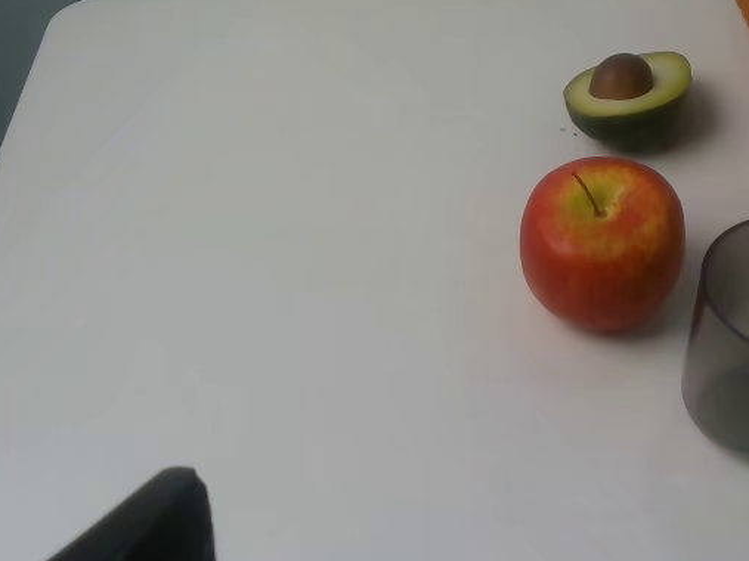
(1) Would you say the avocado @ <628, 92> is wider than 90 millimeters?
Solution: No
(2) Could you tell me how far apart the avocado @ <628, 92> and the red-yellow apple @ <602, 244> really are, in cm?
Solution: Roughly 13.4 centimeters in a straight line.
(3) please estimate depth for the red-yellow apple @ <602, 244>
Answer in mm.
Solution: Approximately 399 millimeters.
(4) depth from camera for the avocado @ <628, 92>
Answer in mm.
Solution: Maybe 497 millimeters.
